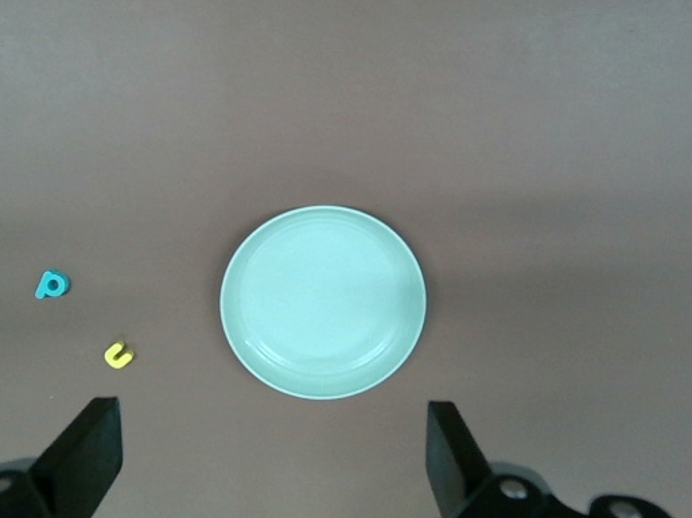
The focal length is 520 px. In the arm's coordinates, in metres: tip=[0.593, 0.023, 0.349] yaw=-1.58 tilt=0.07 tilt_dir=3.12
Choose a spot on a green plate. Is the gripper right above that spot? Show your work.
Green plate: pixel (323, 300)
Spot straight below the gripper: (298, 220)
Error right in the image ≈ 0.024 m
Error up in the image ≈ -0.084 m
Image right, in the arm's axes = (cos(yaw), sin(yaw)) = (cos(-1.58), sin(-1.58)) = (-0.009, -1.000)
Image up, in the arm's axes = (-sin(yaw), cos(yaw)) = (1.000, -0.009)
Move = error right × image right + error up × image up = 0.024 × (-0.009, -1.000) + (-0.084) × (1.000, -0.009) = (-0.084, -0.023) m
Goal = tip + move = (0.593, 0.023) + (-0.084, -0.023) = (0.509, 0.000) m
Distance to move = √((-0.084)² + (-0.023)²) = 0.087 m
Lined up (within 0.02 m)? 0.087 ≥ 0.02, so no
